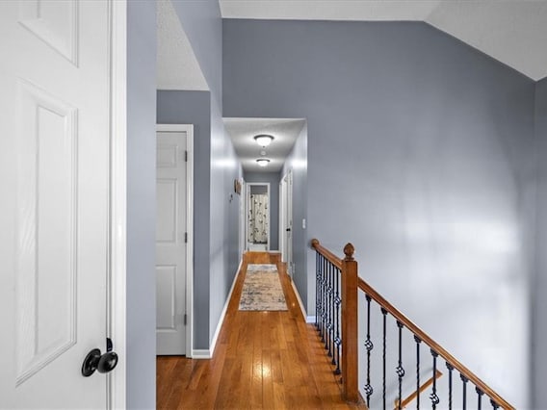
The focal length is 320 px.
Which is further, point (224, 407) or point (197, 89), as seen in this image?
point (197, 89)

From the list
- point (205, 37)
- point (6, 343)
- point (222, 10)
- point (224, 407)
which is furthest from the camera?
point (222, 10)

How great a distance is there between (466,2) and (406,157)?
1690mm

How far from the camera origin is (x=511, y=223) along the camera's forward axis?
3891 mm

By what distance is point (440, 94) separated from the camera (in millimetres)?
3839

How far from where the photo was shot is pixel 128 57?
101 centimetres

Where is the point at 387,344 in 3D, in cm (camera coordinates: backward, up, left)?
(-375, -162, -133)

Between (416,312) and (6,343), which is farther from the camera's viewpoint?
(416,312)

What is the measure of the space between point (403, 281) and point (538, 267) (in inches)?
63.3

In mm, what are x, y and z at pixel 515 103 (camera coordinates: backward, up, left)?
(-3903, 1215, -2891)

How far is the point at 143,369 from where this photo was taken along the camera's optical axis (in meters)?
1.12

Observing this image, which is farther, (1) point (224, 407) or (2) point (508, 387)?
(2) point (508, 387)

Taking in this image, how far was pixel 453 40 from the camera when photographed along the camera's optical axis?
3.85 meters

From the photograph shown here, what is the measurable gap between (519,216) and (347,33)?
9.82 feet

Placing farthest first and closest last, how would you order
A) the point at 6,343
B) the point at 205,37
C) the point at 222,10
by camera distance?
the point at 222,10 → the point at 205,37 → the point at 6,343

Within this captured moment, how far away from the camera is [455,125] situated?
3.85 meters

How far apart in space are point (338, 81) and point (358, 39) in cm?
55

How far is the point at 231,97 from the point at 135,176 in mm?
2904

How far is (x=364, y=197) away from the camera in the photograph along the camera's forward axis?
12.4 feet

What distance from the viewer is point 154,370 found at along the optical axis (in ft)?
4.13

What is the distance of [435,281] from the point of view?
3.82m

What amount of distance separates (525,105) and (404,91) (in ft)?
4.83

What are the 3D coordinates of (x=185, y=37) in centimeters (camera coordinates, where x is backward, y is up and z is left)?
(-185, 99, 52)
